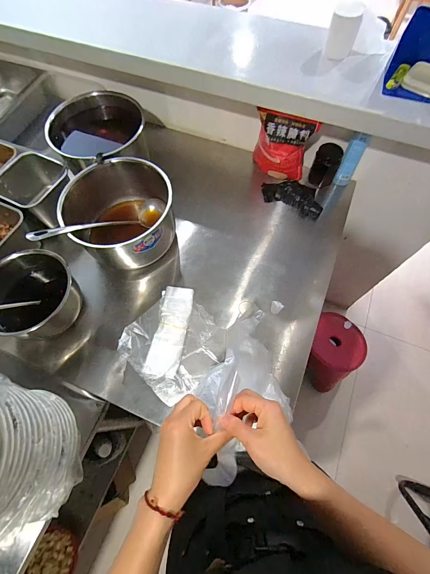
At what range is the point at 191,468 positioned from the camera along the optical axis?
0.339m

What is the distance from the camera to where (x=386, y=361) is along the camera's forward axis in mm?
1514

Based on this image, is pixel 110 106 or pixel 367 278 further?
pixel 367 278

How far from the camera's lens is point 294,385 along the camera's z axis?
0.613 meters

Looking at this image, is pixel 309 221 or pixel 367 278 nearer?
pixel 309 221

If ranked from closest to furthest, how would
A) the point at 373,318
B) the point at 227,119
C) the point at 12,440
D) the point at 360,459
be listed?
1. the point at 12,440
2. the point at 227,119
3. the point at 360,459
4. the point at 373,318

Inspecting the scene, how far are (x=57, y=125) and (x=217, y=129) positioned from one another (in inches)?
19.44

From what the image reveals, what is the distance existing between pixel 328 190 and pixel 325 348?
2.334 ft

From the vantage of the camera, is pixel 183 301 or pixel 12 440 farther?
pixel 183 301

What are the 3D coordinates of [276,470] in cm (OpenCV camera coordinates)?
(7.1, 21.1, 32.3)

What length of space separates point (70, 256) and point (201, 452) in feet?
2.285

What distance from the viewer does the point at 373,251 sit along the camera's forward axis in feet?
4.056

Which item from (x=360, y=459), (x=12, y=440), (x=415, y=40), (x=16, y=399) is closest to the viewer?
(x=12, y=440)

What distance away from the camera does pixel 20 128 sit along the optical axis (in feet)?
3.119

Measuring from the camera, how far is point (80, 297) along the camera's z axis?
680 mm

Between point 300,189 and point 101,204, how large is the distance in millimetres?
527

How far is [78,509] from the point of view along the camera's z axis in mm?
1019

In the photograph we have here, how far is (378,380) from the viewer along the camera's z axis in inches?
58.17

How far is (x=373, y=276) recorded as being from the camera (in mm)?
1310

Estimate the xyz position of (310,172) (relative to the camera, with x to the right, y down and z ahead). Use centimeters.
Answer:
(28.9, -34.5, 84.7)

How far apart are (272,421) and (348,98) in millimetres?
688

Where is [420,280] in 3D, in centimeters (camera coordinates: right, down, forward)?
(126.5, -4.3, 172.7)

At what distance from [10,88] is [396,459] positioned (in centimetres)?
232.6
